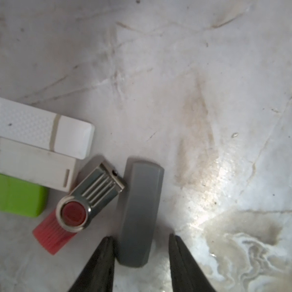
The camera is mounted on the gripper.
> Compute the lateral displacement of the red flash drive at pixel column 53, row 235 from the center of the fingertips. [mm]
45 left
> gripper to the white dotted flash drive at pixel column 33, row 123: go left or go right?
left
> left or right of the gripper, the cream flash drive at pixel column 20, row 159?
left
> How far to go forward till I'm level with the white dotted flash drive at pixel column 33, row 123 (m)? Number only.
0.010
